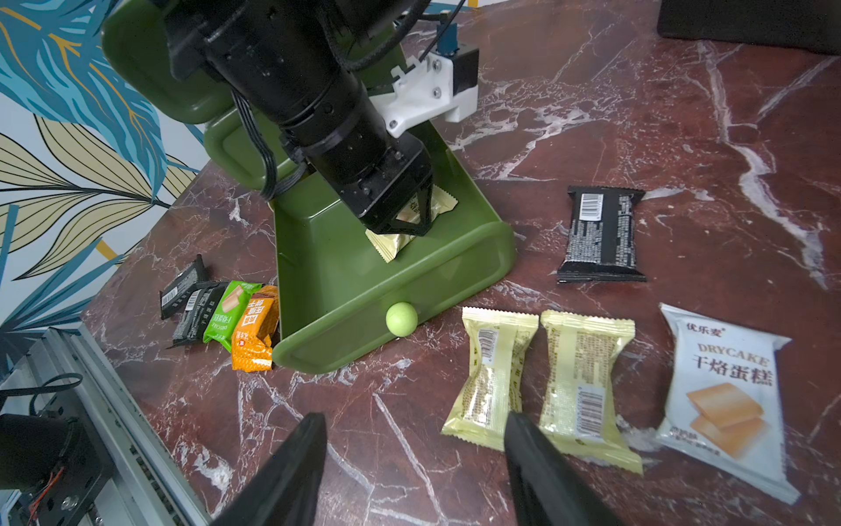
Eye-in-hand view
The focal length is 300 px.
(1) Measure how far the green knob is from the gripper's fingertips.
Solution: 12.2 cm
